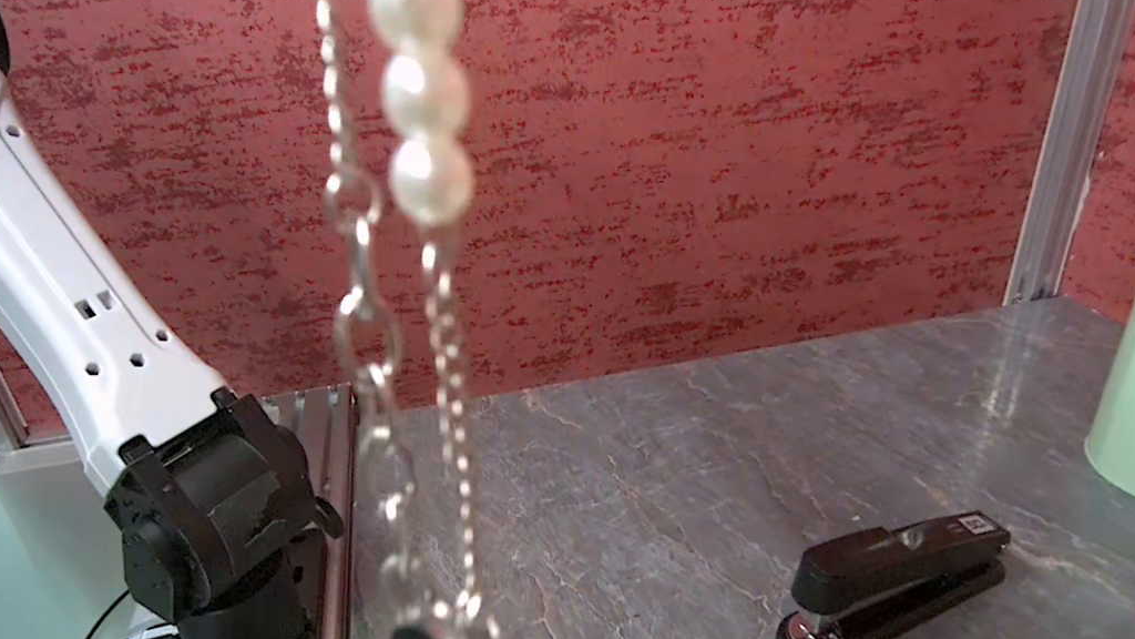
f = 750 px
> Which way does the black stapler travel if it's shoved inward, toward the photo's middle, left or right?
left
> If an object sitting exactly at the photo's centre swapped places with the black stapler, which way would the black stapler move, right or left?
left
